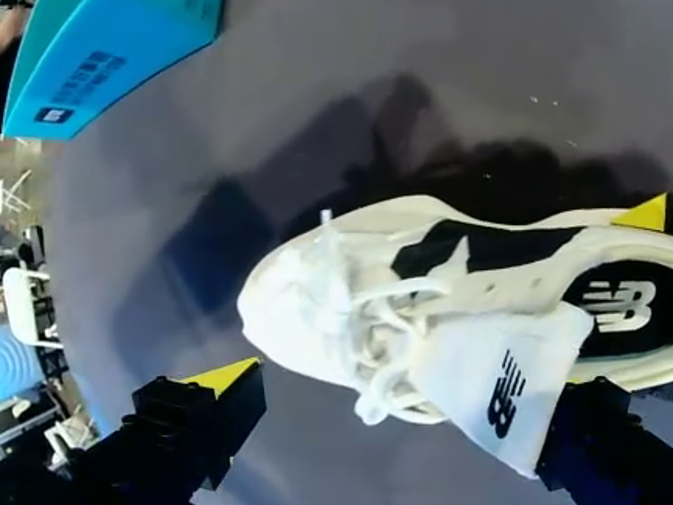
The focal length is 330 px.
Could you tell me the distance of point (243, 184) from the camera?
0.252 metres

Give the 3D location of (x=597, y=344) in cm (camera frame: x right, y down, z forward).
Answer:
(13.3, 5.0, 12.6)

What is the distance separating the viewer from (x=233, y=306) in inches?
10.88

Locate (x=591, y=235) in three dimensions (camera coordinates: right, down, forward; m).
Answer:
(0.103, -0.006, 0.104)

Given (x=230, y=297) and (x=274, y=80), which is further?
(x=230, y=297)

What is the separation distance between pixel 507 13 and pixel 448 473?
36.6cm

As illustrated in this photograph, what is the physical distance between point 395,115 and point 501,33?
0.095 meters

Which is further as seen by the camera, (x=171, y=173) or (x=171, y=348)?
(x=171, y=348)

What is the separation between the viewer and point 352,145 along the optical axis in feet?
0.702

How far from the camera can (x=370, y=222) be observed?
0.177 metres

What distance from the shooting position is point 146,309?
0.335 metres

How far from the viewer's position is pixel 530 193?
175 millimetres

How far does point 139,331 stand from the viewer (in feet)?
1.159

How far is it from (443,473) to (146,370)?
1.216 ft

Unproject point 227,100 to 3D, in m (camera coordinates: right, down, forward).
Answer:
(-0.096, -0.127, 0.248)

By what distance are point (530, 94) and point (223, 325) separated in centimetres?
30.7

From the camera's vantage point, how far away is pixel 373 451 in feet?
0.822

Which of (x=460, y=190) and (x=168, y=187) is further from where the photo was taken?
(x=168, y=187)

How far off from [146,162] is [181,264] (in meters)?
0.117

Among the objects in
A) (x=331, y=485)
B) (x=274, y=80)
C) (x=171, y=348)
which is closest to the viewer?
(x=274, y=80)

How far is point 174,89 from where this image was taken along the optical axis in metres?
0.271

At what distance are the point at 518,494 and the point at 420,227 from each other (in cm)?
27.0

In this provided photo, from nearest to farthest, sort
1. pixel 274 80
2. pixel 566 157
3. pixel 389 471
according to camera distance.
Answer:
pixel 566 157 < pixel 274 80 < pixel 389 471
